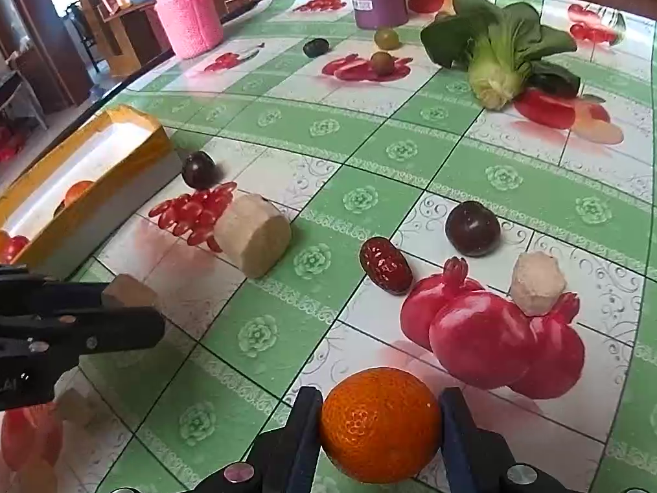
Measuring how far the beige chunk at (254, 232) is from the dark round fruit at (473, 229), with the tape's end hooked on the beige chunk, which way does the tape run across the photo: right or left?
right
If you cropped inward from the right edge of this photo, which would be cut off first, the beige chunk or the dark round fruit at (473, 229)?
the dark round fruit
